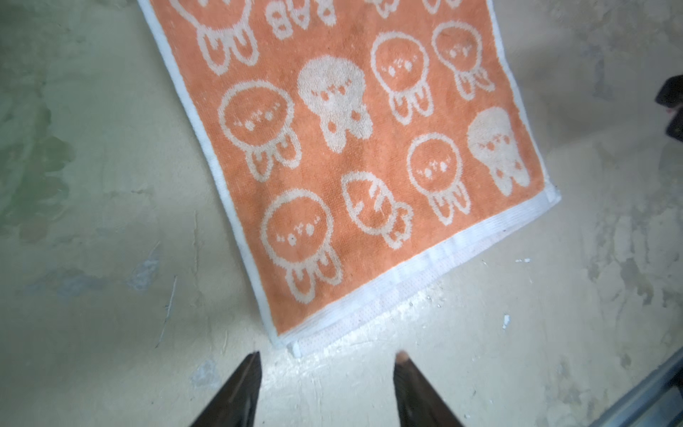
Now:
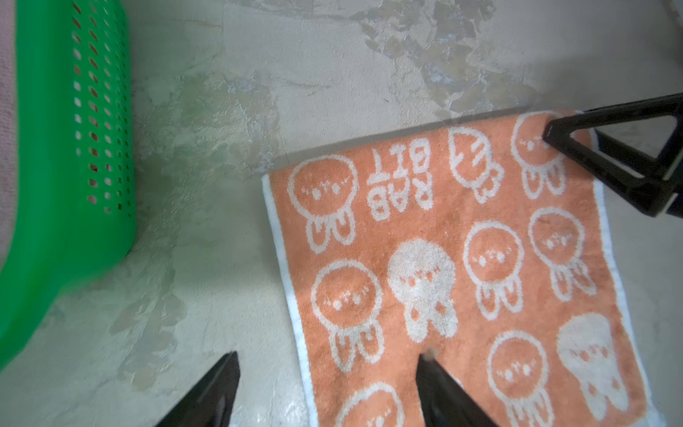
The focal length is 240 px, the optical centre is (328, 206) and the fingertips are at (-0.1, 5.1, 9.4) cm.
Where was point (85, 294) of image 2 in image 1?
out of view
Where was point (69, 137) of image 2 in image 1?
out of view
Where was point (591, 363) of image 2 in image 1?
[497, 150]
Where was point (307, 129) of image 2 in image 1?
out of view
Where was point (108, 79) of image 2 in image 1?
out of view
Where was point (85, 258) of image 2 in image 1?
out of view
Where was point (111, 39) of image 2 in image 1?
out of view
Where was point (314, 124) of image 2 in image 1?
out of view
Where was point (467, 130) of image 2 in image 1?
out of view
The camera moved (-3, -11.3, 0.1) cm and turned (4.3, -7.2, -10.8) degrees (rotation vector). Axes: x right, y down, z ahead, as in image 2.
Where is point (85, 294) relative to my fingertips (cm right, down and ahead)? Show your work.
Match in image 1: out of view, so can't triangulate
Depth ~ 15.9 cm
Right of the camera ~ -16.1 cm
Down from the camera ~ 5.5 cm
Offset = (right, down, depth) - fingertips = (-16.1, 5.5, 15.9) - (-0.1, 5.1, 9.4) = (-16.0, 0.4, 6.5) cm
If I closed now, would that point be between the fingertips? no
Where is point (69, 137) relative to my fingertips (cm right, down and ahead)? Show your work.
Match in image 1: out of view, so can't triangulate
Depth ~ 8.3 cm
Right of the camera = (x - centre x) * depth / focal length = (69 - 328) * 8.3 / 240 = -9.0 cm
Down from the camera = (y - centre y) * depth / focal length = (137 - 206) * 8.3 / 240 = -2.4 cm
Offset = (right, down, depth) - fingertips = (-9.0, -2.4, 8.3) - (-0.1, 5.1, 9.4) = (-8.9, -7.5, -1.1) cm
If I closed now, would that point be between the fingertips? no
